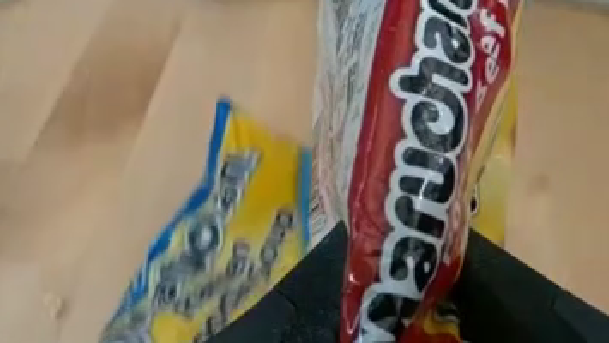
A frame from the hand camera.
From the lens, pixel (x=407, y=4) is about 7.4 centimeters away.
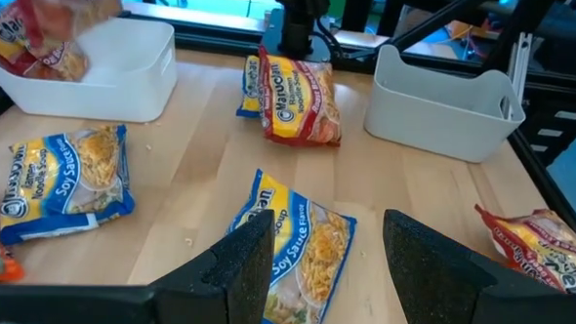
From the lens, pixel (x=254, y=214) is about 30.1 centimeters away.
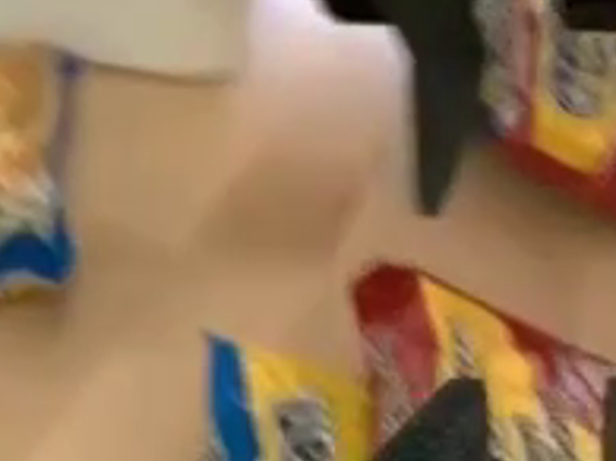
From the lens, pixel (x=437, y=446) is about 8.6 centimeters away.
